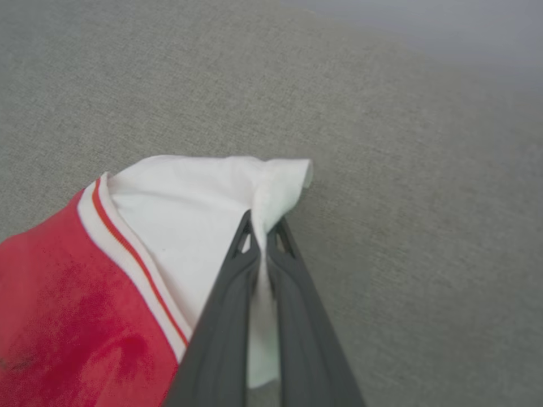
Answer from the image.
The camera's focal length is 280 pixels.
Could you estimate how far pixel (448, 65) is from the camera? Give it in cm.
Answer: Around 20.9cm.
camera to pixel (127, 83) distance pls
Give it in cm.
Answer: Around 19.7cm.
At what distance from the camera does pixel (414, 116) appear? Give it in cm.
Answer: Around 19.3cm.
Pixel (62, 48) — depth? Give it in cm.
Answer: Around 20.7cm.
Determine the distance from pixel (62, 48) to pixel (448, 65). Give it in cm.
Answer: Around 30.3cm.
